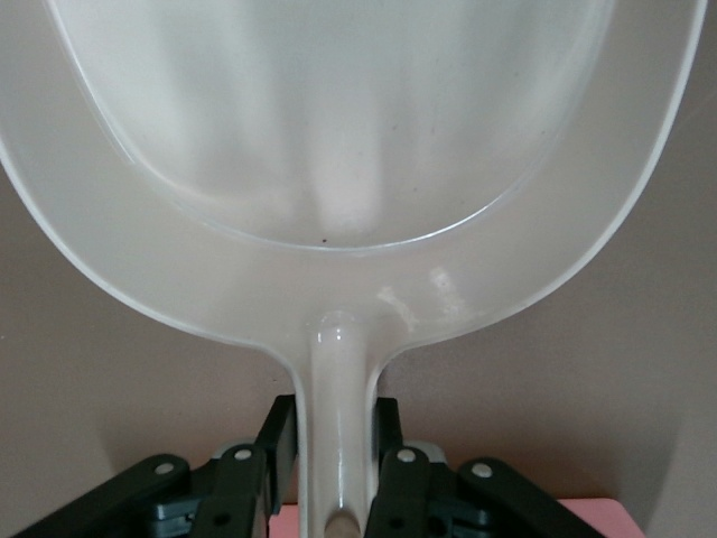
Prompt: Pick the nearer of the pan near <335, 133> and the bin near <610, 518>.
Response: pan

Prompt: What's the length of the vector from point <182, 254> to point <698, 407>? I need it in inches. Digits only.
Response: 10.8

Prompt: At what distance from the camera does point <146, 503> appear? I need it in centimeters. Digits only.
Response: 9.9

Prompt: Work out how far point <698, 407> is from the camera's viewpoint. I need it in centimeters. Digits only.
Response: 23.6

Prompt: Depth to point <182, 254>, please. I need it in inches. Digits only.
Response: 6.6

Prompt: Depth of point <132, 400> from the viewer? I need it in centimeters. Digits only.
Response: 24.0

